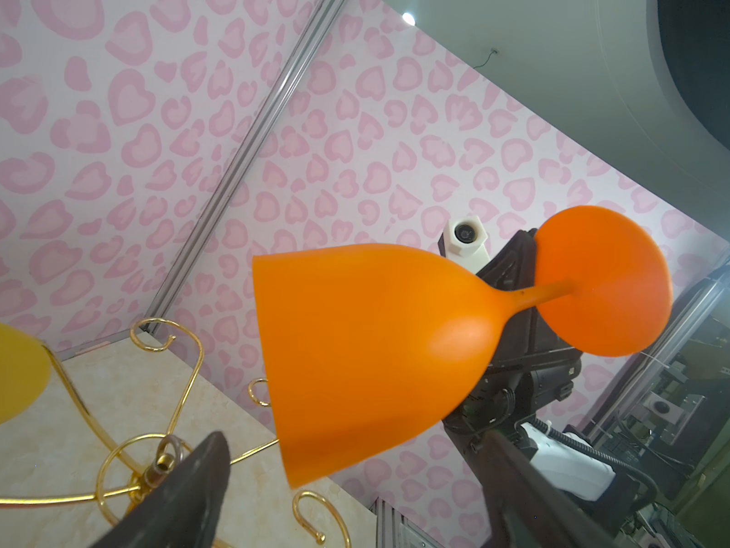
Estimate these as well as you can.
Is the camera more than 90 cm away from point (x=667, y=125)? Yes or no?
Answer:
yes
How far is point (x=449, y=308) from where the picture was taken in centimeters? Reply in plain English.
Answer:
The range from the camera to point (x=449, y=308) is 11.3 cm.
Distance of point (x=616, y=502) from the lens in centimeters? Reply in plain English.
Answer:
Point (x=616, y=502) lies at roughly 37.4 cm from the camera.
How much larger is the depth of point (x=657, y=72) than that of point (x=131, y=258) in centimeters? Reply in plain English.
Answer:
The depth of point (x=657, y=72) exceeds that of point (x=131, y=258) by 111.0 cm.
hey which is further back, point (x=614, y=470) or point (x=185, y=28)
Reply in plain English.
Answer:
Of point (x=614, y=470) and point (x=185, y=28), the one with the larger depth is point (x=185, y=28).
